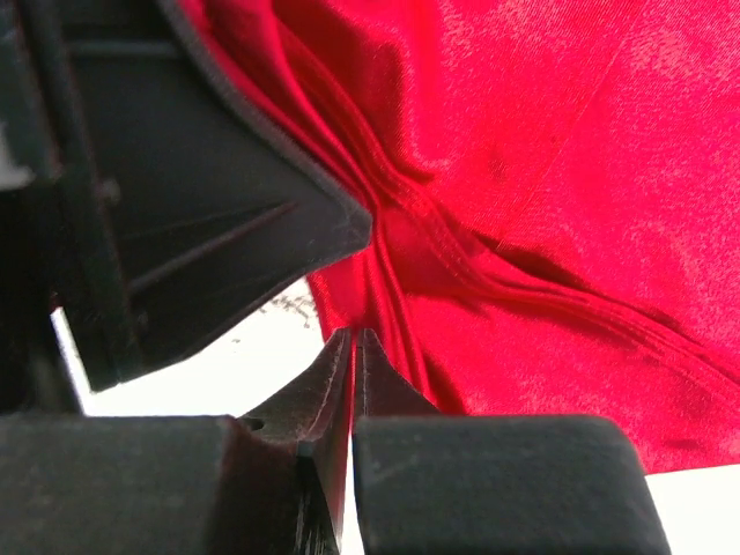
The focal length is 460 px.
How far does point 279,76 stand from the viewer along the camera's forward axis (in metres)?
0.11

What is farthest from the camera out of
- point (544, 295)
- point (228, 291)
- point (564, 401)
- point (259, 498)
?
point (564, 401)

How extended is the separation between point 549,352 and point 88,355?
0.483 ft

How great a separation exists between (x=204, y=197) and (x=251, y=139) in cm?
1.6

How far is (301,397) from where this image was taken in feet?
0.29

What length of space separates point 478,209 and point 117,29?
0.11 m

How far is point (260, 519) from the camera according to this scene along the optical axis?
0.144ft

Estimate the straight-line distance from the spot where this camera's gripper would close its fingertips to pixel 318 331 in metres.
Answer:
0.03

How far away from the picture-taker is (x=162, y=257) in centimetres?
8.9

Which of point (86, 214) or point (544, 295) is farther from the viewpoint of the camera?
point (544, 295)

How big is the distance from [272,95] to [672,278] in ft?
0.47

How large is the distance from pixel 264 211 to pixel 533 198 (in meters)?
0.09

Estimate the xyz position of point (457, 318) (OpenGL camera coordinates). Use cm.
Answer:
(3.0, -1.4, -16.5)

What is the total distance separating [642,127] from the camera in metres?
0.14

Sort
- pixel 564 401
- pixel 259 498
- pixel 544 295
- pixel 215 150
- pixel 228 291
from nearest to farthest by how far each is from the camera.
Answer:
pixel 259 498 → pixel 215 150 → pixel 228 291 → pixel 544 295 → pixel 564 401

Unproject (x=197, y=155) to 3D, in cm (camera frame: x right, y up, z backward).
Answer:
(-3.5, 2.5, -8.9)

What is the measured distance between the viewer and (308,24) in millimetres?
123

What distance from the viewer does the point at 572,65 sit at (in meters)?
0.13

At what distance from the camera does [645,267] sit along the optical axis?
156 mm

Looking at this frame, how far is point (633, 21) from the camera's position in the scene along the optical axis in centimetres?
12.4

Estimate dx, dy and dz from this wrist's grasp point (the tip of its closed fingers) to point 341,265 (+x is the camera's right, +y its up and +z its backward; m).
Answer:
(-0.005, 0.025, -0.008)

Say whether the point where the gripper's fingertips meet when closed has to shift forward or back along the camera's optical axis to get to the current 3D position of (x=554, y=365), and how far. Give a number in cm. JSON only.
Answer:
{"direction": "forward", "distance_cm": 2.2}

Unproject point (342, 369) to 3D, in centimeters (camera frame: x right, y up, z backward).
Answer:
(-0.7, -2.1, -10.8)

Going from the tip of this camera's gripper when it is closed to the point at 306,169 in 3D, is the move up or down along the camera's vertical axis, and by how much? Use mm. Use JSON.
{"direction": "up", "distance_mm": 47}

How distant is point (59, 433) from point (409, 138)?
12.0cm

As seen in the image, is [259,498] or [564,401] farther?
[564,401]
